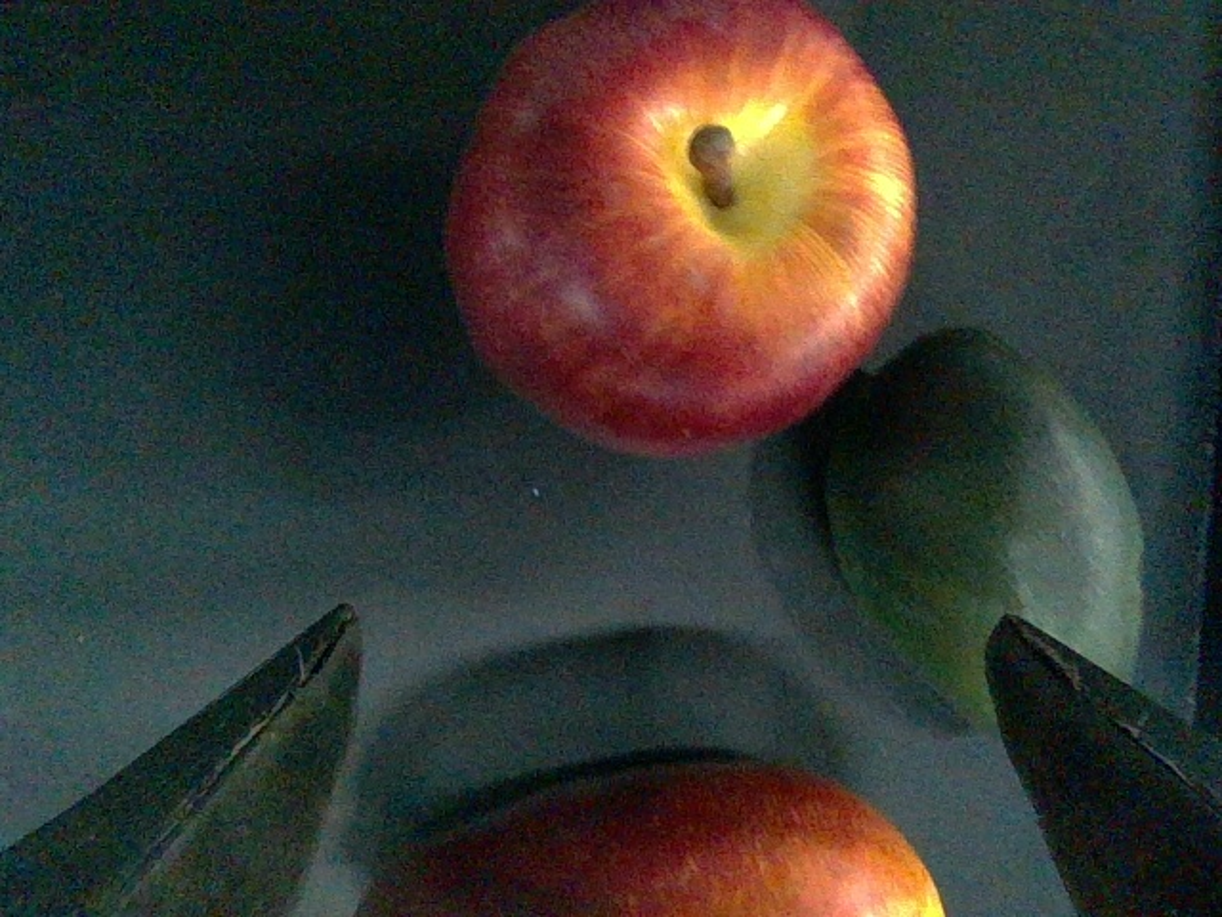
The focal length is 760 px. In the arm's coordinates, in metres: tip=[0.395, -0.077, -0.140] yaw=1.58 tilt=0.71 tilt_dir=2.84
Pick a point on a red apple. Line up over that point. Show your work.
Red apple: pixel (676, 285)
Going straight down, the gripper lands at: (564, 612)
Error right in the image ~ 0.000 m
Error up in the image ~ 0.049 m
Image right, in the arm's axes = (cos(yaw), sin(yaw)) = (cos(1.58), sin(1.58)) = (-0.009, 1.000)
Image up, in the arm's axes = (-sin(yaw), cos(yaw)) = (-1.000, -0.009)
Move = error right * image right + error up * image up = 0.000 * (-0.009, 1.000) + 0.049 * (-1.000, -0.009) = (-0.049, 0.000) m
New position = tip + move = (0.395, -0.077) + (-0.049, 0.000) = (0.346, -0.077) m
Distance to move = sqrt((-0.049)**2 + 0.000**2) = 0.049 m
Lined up already (within 0.02 m)? 0.049 >= 0.02, so no
